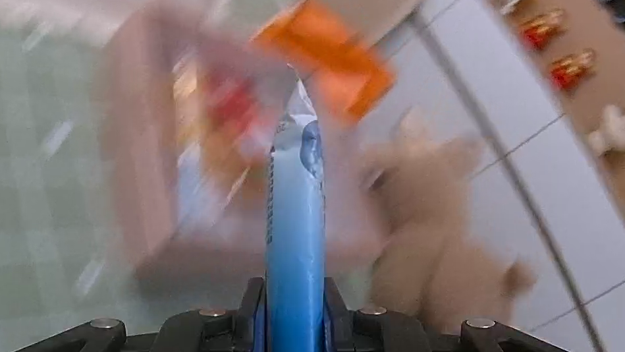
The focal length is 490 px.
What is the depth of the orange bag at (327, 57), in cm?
55.5
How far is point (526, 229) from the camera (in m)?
1.109
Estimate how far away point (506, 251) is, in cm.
114.1
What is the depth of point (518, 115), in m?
1.129
